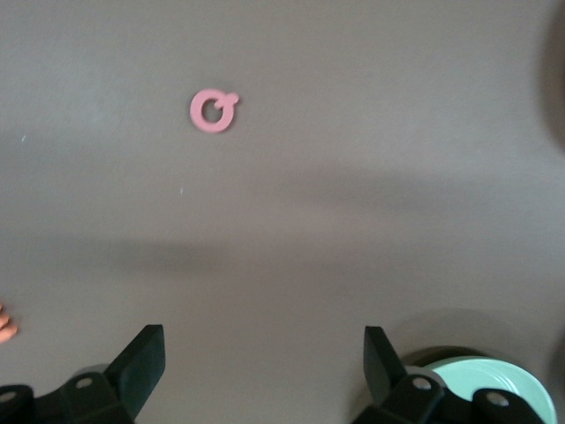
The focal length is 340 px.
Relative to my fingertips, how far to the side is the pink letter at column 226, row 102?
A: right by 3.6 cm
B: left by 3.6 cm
B

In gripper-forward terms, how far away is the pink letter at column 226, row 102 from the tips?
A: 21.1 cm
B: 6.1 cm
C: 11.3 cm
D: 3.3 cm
C

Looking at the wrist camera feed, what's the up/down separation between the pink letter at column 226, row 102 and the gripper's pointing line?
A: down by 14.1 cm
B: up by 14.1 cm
B

